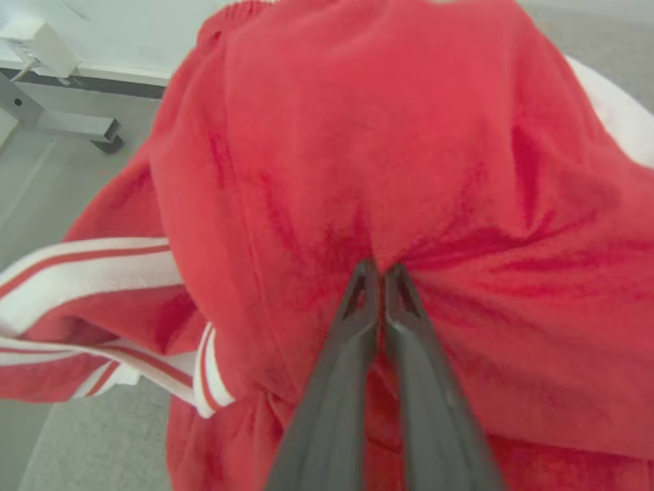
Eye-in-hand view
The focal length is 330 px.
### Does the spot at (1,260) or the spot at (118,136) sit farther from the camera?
the spot at (118,136)

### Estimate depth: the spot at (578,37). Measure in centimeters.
about 17.4 centimetres

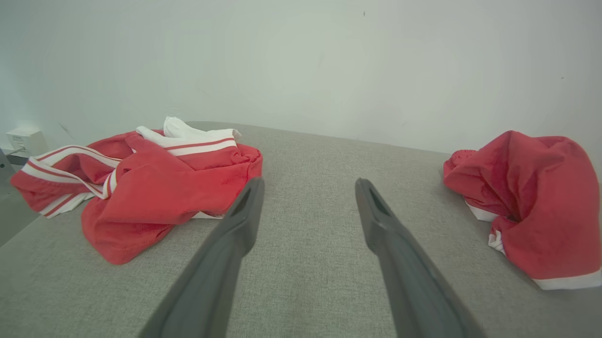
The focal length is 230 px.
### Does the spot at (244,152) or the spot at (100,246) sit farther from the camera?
the spot at (244,152)

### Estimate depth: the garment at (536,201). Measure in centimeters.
about 21.6 centimetres

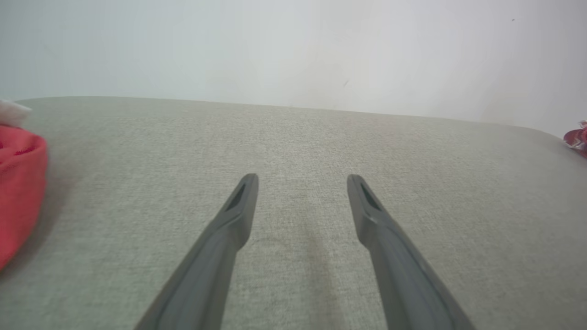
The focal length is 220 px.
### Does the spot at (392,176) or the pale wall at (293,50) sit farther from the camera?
the pale wall at (293,50)

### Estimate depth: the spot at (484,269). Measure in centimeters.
about 13.9 centimetres

